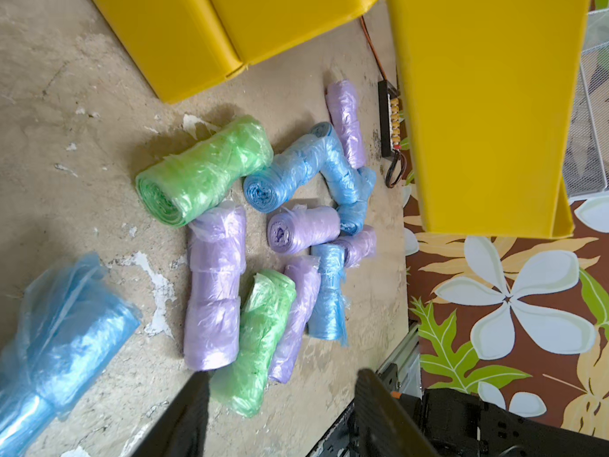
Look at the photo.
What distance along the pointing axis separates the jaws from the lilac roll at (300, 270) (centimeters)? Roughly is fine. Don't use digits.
Seventeen centimetres.
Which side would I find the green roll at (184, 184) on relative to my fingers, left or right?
Left.
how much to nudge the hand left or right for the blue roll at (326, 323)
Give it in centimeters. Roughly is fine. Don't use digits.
Right four centimetres.
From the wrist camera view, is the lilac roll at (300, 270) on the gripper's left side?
No.
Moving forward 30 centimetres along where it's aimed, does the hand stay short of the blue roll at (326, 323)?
No.
